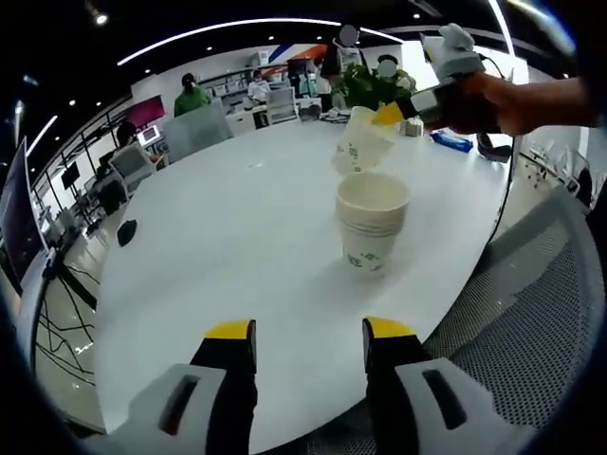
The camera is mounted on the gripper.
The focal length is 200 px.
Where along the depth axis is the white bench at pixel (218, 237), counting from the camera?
33.3 cm
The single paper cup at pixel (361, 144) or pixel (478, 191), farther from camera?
pixel (478, 191)
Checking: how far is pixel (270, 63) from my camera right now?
378.5 cm
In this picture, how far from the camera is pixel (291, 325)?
20.3 cm
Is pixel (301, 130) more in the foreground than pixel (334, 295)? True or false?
false
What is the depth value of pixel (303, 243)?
29.7 cm
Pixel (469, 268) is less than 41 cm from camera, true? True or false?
true
